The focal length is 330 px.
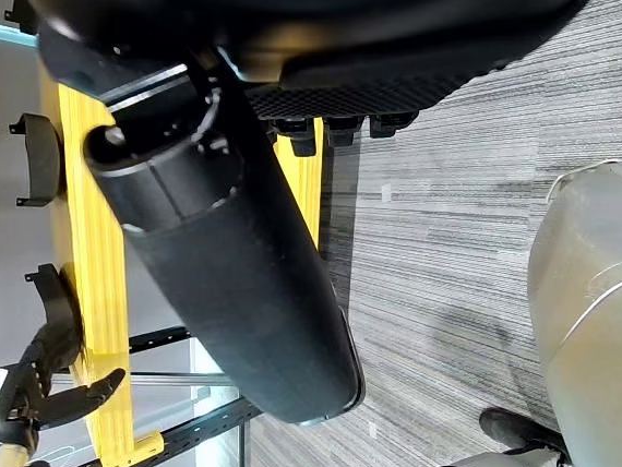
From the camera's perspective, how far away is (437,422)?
0.733 meters

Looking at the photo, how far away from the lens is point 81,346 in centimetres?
56.7

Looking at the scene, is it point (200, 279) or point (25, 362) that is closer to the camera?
point (200, 279)

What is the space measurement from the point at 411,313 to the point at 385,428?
32.3cm

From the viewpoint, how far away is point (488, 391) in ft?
2.127

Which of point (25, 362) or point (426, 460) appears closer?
point (25, 362)

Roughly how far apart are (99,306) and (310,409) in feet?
1.854

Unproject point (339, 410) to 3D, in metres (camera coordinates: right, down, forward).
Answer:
(0.009, 0.055, 0.102)

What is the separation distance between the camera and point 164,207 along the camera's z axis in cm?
6.0

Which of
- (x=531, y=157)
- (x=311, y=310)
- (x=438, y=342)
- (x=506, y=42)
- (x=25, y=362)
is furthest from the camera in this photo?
(x=438, y=342)

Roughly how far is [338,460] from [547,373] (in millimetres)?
1016

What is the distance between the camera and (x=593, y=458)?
0.434 feet

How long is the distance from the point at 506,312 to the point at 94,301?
721mm

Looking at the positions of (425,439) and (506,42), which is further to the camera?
(425,439)

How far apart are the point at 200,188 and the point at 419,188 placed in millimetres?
729

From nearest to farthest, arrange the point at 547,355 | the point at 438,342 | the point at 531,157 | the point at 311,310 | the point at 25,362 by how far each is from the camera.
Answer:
the point at 311,310, the point at 547,355, the point at 25,362, the point at 531,157, the point at 438,342

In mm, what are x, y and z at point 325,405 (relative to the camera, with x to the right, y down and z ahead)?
(4, 51, 98)

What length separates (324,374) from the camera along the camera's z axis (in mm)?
92

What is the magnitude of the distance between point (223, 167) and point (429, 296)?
740mm

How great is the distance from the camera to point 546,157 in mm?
564

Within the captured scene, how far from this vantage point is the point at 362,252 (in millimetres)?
861

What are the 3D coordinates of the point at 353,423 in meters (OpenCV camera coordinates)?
(0.118, 0.532, 0.921)

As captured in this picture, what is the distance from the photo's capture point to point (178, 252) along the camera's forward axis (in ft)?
0.213
